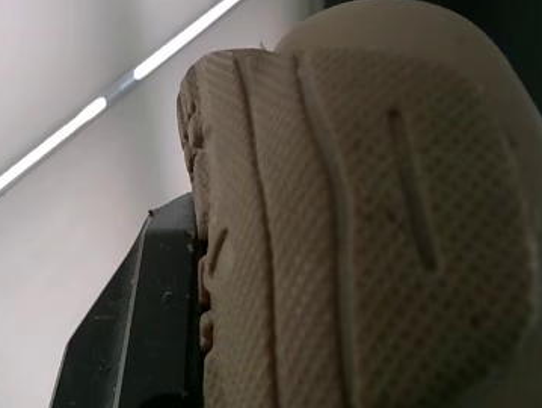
The distance from the camera to pixel (317, 74) is 7 centimeters.
From the lens, pixel (351, 92) is about 6 centimeters away.
Of pixel (313, 68) and pixel (5, 186), the camera is closer to pixel (313, 68).
Pixel (281, 112) has a depth from the camera of 7 centimeters.
From the lens, pixel (156, 325) is about 7 centimeters away.
